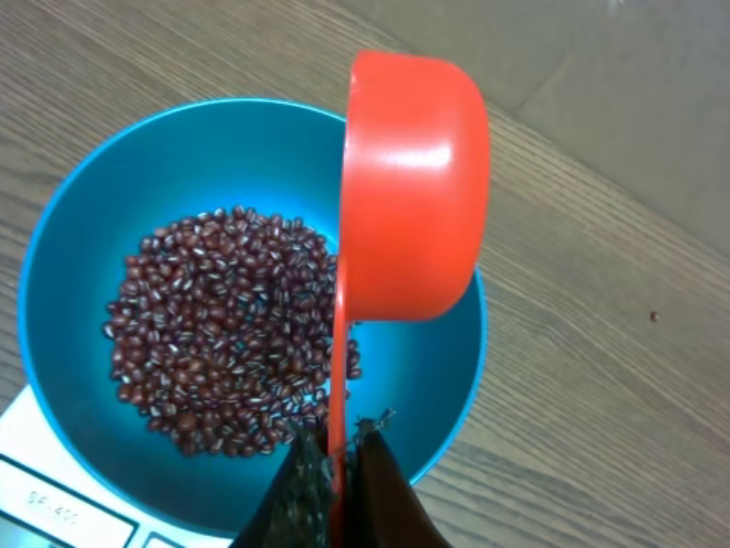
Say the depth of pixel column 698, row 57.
32.6 centimetres.

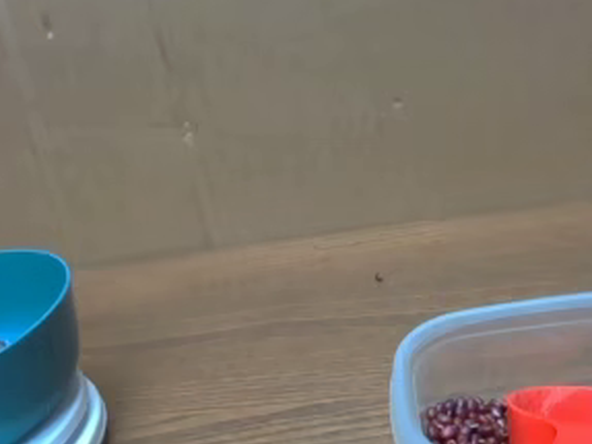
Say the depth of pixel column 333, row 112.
59.3 centimetres.

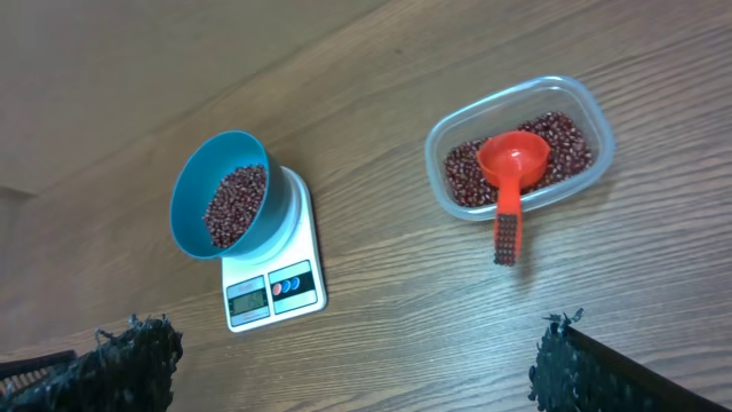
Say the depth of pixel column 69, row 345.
67.3 centimetres.

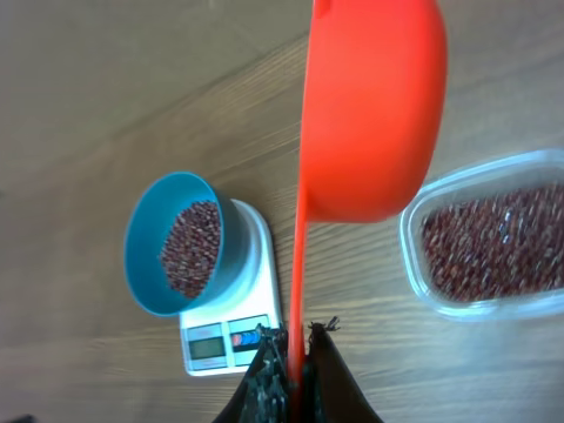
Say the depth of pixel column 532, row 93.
35.4 centimetres.

